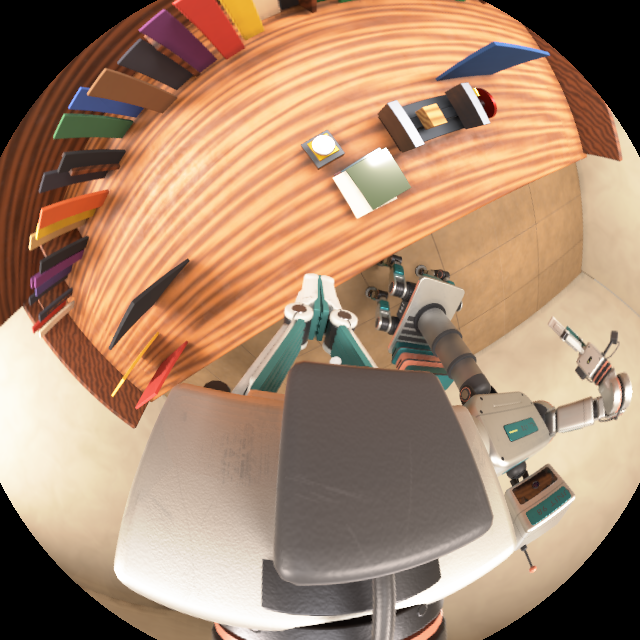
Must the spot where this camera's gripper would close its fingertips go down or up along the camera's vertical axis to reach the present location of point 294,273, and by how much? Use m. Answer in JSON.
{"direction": "up", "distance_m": 0.123}

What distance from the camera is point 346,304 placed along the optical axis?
1635 millimetres

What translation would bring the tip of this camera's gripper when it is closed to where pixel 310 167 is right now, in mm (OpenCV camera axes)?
(-23, -386, 304)

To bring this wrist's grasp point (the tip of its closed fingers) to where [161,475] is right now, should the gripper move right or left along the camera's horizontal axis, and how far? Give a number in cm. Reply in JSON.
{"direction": "left", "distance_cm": 3.0}

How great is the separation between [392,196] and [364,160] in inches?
4.76

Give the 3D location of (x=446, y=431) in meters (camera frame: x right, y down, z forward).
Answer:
(0.021, 0.018, 0.028)

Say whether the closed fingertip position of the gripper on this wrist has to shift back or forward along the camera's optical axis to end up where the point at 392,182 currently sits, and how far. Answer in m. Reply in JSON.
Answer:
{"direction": "forward", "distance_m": 0.292}

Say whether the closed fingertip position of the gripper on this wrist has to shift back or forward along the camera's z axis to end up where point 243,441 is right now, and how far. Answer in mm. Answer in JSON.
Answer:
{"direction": "back", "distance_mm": 131}

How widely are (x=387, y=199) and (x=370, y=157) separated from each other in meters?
0.122

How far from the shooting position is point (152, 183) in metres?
0.446

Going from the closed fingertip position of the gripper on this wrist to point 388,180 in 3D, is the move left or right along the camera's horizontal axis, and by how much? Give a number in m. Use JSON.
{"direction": "right", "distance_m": 0.180}

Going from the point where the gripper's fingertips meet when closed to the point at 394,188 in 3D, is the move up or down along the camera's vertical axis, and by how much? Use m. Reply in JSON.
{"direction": "up", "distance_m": 0.325}

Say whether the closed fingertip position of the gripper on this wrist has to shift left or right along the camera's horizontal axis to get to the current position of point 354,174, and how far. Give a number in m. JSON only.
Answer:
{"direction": "right", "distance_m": 0.089}

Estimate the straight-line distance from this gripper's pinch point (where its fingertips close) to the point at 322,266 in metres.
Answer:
0.489

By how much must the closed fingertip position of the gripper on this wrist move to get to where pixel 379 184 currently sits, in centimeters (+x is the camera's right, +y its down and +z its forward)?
(15.6, -33.0, 29.7)

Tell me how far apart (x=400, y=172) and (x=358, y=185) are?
0.122 m

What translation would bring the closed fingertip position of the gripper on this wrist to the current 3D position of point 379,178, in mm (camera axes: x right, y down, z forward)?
(155, -344, 288)

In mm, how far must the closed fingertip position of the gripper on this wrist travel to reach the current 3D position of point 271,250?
495

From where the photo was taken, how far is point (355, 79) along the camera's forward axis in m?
0.315

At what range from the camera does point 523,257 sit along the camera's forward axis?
4.419 feet
